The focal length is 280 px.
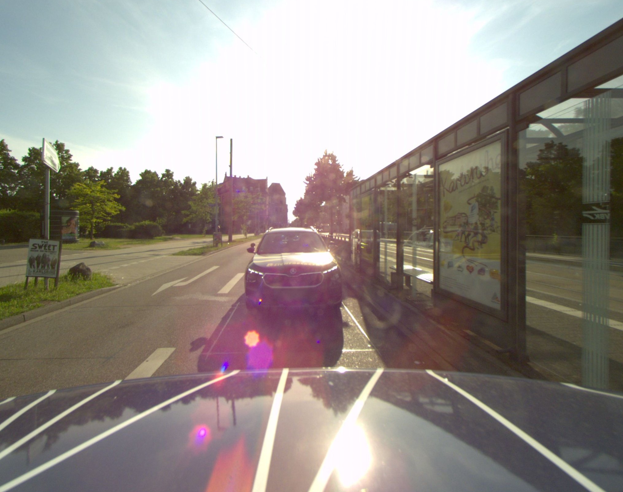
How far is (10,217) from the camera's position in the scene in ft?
66.0

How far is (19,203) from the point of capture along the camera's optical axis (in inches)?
1283

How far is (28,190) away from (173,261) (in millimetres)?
37593

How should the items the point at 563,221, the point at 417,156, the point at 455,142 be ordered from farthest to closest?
the point at 563,221, the point at 417,156, the point at 455,142

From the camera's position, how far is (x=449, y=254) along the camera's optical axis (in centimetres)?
377

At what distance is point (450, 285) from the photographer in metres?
3.78

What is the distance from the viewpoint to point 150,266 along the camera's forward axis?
443 inches

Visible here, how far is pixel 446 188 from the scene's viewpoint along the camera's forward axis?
12.4ft

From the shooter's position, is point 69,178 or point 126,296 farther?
point 69,178

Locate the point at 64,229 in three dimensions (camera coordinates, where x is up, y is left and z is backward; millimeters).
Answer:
(1203, 18833, -19490)

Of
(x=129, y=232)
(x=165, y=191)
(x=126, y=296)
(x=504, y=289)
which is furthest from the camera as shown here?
(x=165, y=191)

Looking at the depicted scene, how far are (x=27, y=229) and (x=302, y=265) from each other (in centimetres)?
2858

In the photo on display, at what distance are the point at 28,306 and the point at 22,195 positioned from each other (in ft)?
140

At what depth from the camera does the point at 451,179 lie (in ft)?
12.2

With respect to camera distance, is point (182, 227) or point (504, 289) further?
point (182, 227)

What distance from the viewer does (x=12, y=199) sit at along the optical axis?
3240 centimetres

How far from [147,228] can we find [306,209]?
64.5ft

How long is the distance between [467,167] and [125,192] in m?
53.4

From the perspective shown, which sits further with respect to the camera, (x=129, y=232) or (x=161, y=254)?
(x=129, y=232)

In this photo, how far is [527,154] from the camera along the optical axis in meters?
2.65

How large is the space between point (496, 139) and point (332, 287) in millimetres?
3035

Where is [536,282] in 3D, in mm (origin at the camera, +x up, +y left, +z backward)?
(-1107, -7007, -9582)

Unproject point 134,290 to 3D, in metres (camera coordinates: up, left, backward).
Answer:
(-1.26, 5.08, -7.62)
